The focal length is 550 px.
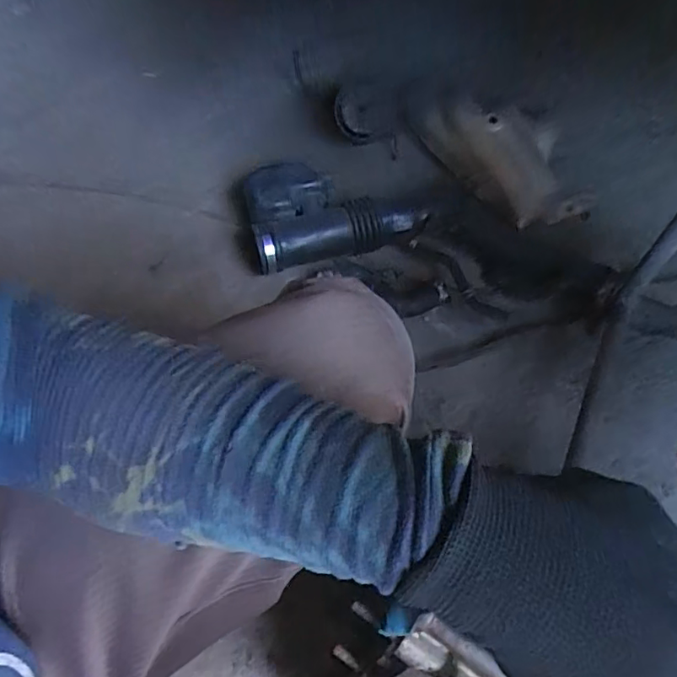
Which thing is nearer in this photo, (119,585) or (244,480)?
(244,480)

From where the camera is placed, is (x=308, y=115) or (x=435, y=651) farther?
(x=308, y=115)

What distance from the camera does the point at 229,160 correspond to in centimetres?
95.0

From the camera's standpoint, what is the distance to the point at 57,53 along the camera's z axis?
1.05 m

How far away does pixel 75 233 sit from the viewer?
1076 millimetres

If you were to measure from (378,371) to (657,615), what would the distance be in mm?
171

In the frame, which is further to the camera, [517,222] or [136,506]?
[517,222]

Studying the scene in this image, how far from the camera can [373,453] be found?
215 millimetres

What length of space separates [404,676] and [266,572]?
0.11 metres

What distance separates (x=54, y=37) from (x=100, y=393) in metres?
1.07

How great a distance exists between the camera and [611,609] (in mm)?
189

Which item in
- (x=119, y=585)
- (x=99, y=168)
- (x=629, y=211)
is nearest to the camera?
(x=119, y=585)

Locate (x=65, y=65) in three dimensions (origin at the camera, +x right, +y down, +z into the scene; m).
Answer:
(-0.498, -0.496, 1.040)

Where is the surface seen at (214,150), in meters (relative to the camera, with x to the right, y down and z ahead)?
(-0.215, -0.326, 0.977)

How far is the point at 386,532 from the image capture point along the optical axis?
0.20 meters

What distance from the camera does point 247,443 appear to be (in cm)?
22.4

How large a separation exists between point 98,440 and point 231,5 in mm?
955

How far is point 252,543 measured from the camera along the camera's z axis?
0.23 m

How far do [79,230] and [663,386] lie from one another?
1056mm

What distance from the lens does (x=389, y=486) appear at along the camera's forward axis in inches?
8.01

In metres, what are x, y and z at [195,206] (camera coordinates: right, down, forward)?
(-0.250, -0.230, 0.979)

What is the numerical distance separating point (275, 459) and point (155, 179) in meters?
0.91

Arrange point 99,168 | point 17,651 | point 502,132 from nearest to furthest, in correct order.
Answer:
point 17,651 → point 502,132 → point 99,168
